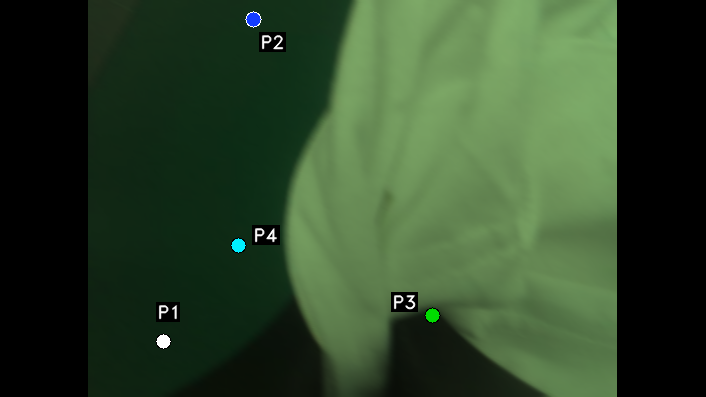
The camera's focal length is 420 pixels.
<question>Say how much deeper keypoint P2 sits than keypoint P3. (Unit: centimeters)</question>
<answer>23.9 centimetres</answer>
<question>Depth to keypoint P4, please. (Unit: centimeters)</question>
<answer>28.7 centimetres</answer>
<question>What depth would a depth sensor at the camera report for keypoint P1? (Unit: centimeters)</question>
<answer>31.6 centimetres</answer>
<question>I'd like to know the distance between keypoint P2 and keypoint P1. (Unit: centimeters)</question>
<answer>25.2 centimetres</answer>
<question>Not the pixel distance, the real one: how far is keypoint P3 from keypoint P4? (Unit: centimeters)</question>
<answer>22.0 centimetres</answer>
